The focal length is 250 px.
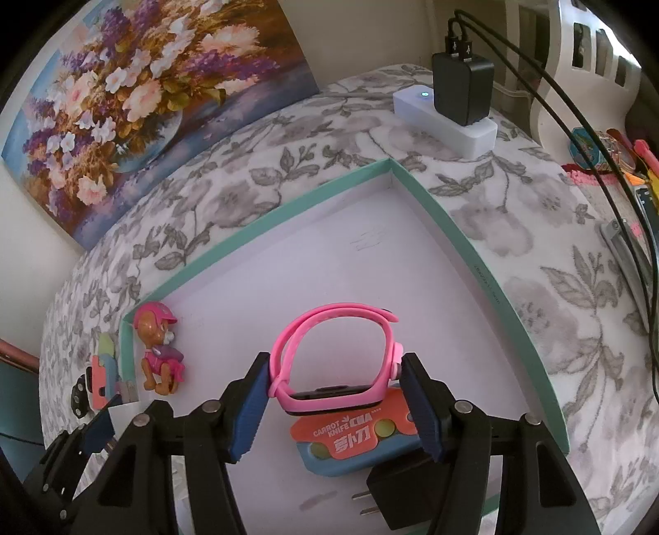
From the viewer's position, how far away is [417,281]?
0.512 feet

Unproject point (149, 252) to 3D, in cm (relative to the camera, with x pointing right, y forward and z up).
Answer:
(-23.6, 25.9, 4.8)

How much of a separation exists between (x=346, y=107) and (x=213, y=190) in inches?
7.68

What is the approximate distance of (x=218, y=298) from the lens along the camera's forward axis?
0.630ft

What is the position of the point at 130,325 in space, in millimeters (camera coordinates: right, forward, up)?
(-206, 194, -36)

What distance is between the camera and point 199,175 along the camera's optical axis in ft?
0.946

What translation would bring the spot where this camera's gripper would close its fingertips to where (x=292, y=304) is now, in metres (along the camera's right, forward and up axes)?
(-0.030, 0.044, 0.027)

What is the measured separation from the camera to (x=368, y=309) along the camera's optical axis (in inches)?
4.53

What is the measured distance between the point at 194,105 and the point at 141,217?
0.192 metres

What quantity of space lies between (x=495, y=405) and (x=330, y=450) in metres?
0.097

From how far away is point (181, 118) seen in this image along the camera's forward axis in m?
0.264

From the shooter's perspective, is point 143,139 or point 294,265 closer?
point 294,265

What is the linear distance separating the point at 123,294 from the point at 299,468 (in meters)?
0.301

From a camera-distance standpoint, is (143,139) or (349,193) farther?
(143,139)

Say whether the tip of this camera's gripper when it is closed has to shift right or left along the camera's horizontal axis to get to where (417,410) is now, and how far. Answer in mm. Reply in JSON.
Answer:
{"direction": "right", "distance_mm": 30}

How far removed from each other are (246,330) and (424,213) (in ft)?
0.494

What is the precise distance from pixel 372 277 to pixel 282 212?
8.0 cm

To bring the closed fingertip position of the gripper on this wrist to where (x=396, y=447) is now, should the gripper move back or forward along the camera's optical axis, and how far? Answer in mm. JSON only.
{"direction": "back", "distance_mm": 23}

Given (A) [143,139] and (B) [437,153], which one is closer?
(B) [437,153]

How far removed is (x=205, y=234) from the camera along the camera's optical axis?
0.232 m

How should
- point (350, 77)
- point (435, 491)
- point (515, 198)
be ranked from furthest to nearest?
point (350, 77)
point (515, 198)
point (435, 491)

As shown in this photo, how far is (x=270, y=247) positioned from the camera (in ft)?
0.640

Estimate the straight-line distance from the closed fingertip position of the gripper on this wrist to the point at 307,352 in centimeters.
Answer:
3.4

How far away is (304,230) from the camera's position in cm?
19.3

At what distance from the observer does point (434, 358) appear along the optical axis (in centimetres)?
13.6

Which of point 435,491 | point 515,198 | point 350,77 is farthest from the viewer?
point 350,77

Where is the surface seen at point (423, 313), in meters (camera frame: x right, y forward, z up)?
(0.055, 0.148, -0.014)
